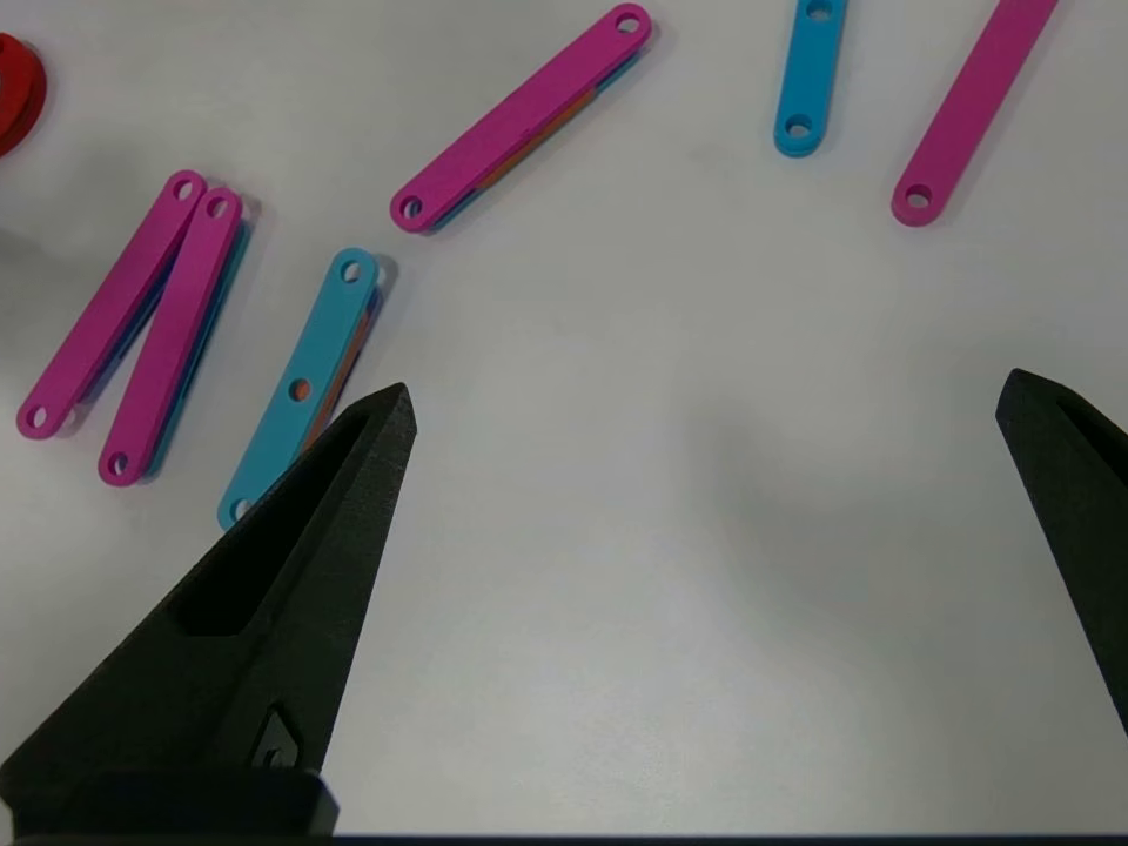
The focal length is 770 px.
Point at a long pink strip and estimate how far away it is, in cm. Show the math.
Position in the image: (143, 409)
Endpoints: (115, 484), (228, 189)
Size in the image = √((228 − 115)² + (484 − 189)²) = 316 px
Physical size ≈ 12.8 cm
Depth = focal length × physical size / size in the image = 770 × 12.8 / 316 = 31.2 cm
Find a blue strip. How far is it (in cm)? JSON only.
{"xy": [801, 119], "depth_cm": 28.4}
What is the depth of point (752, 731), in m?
0.246
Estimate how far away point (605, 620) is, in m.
0.262
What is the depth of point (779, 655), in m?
0.250
